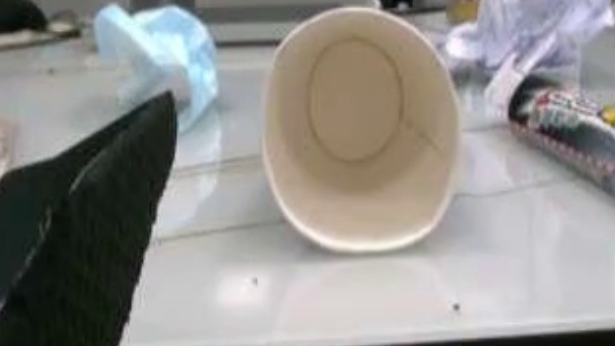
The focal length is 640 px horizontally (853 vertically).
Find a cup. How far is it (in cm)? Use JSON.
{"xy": [356, 128], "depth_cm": 38.8}
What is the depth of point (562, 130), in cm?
37.9
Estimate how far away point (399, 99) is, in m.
0.383
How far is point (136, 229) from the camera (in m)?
0.104
